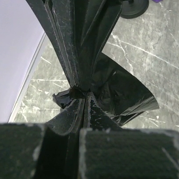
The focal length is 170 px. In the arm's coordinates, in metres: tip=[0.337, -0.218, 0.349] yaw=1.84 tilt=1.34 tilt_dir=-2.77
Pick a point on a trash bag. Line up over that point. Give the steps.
Trash bag: pixel (123, 94)
Where the gripper would land: (87, 95)
Offset right in the picture ≈ 0.024 m
Offset up in the picture ≈ 0.011 m
Picture right, in the arm's axes = (cos(yaw), sin(yaw)) = (cos(1.84), sin(1.84)) = (-0.266, 0.964)
Picture up, in the arm's axes = (-sin(yaw), cos(yaw)) = (-0.964, -0.266)
Move = offset right × picture right + offset up × picture up = 0.024 × (-0.266, 0.964) + 0.011 × (-0.964, -0.266) = (-0.017, 0.020) m
Goal = tip + move = (0.337, -0.218) + (-0.017, 0.020) = (0.320, -0.198) m
Distance to move = √((-0.017)² + 0.020²) = 0.026 m
Lined up to begin with (within 0.02 m)? 0.026 ≥ 0.02, so no
